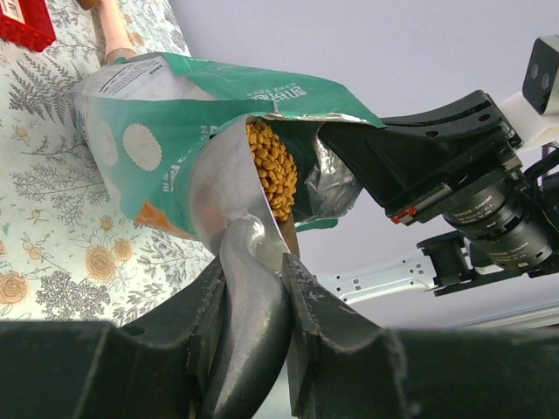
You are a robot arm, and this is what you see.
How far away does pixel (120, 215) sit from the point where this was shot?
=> 476 mm
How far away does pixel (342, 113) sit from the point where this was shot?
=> 259 mm
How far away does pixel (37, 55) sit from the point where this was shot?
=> 446 mm
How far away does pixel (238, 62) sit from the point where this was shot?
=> 882 mm
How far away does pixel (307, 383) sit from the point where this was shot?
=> 75 mm
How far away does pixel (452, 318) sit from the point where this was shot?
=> 823 mm
